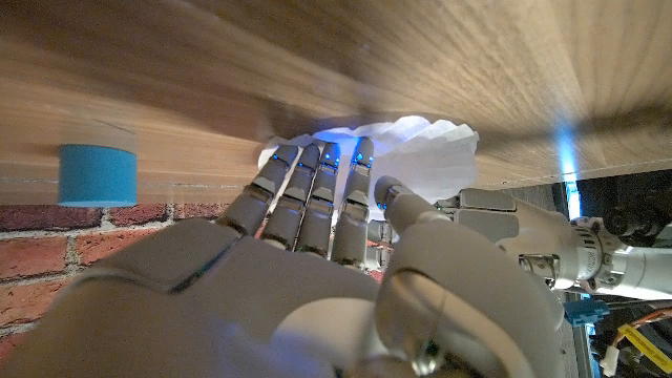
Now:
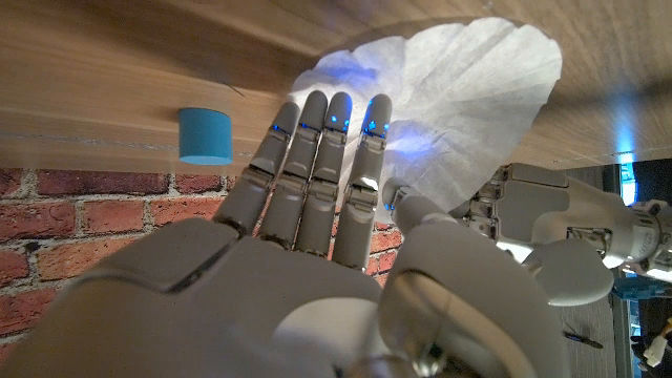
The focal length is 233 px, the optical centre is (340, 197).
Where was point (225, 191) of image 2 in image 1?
[171, 221]
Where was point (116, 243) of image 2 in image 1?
[25, 289]
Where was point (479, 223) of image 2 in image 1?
hidden
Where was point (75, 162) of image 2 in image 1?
out of view
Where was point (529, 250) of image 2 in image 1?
hidden
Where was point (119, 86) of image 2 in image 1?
out of view
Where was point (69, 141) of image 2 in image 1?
out of view
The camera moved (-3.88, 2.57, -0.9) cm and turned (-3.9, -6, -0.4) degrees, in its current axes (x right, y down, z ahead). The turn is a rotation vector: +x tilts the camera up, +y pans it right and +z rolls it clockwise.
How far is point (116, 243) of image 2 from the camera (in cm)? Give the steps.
Match in image 1: (25, 289)
Lens distortion: small, but non-square pixels can throw off triangulation
Estimated depth: about 45.6 cm
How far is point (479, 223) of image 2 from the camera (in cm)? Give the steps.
Match in image 1: hidden, so can't triangulate
Estimated depth: about 21.7 cm
